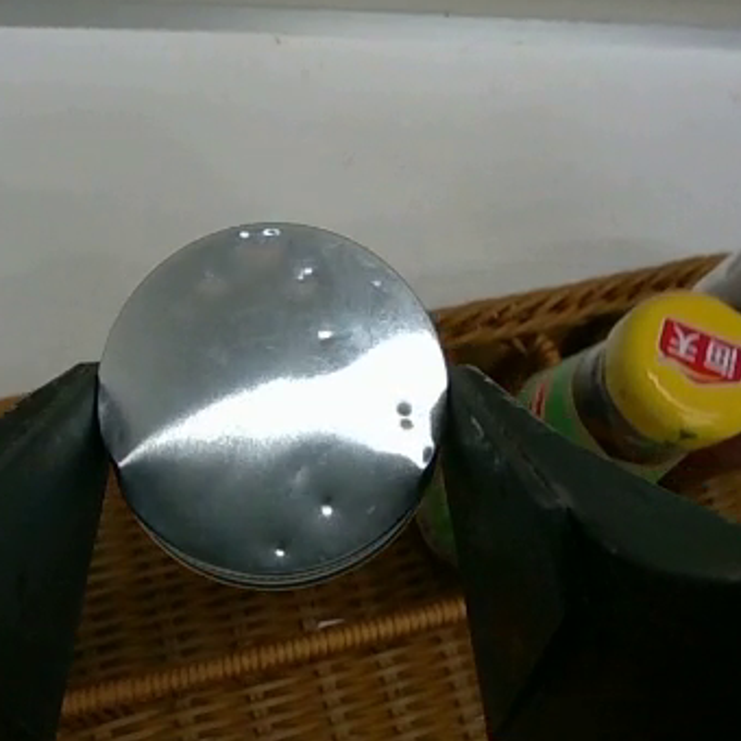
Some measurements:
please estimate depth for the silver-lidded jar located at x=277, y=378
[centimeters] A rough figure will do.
14 centimeters

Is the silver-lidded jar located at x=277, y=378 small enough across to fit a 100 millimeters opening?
yes

